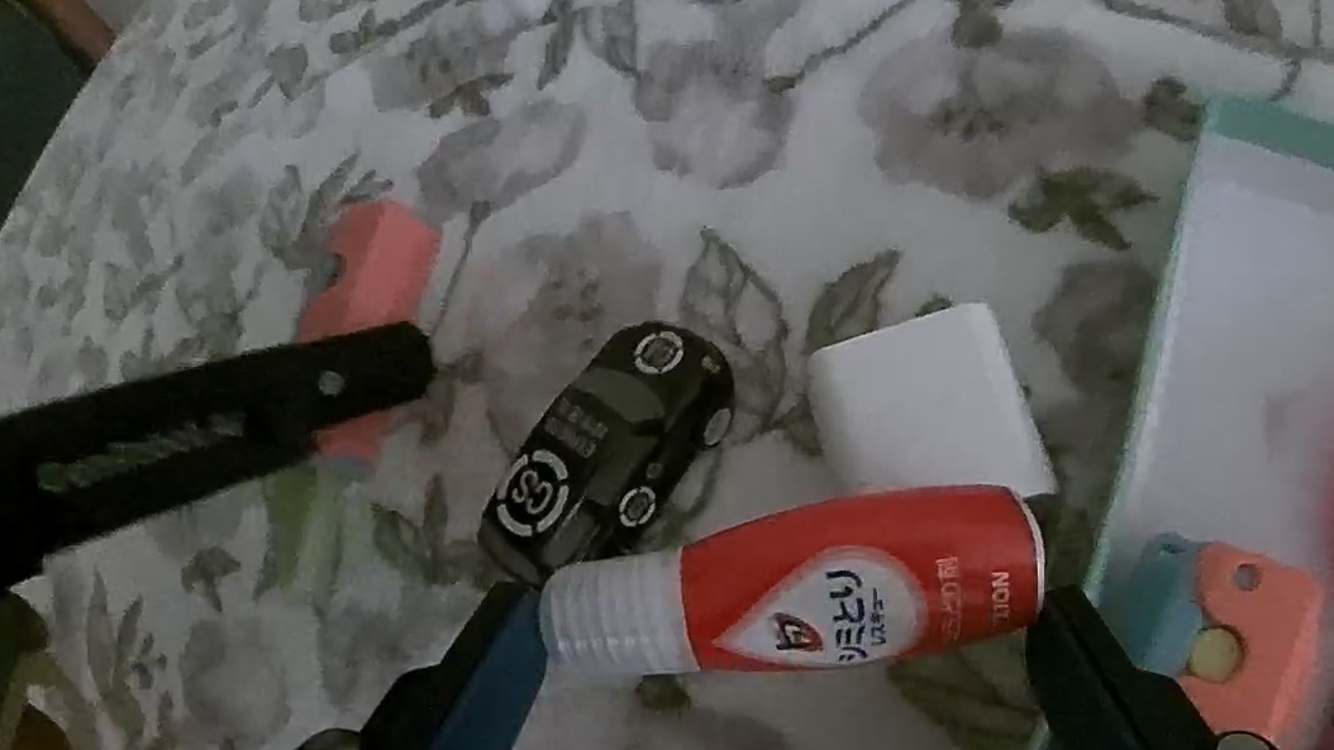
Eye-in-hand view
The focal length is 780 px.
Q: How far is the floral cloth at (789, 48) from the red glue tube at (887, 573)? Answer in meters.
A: about 0.17 m
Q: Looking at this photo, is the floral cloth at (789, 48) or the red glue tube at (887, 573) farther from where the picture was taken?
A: the floral cloth
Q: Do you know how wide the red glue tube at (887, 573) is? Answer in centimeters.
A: about 2 cm
